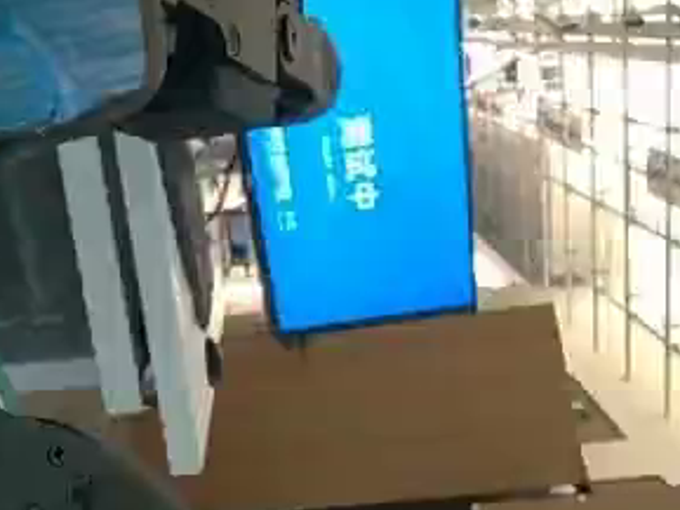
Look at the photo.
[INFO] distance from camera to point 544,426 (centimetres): 266.2
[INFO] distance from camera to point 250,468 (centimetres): 265.7
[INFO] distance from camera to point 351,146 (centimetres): 117.2
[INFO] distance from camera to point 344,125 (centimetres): 115.9
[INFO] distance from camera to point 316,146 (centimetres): 117.0
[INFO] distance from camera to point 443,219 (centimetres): 122.6
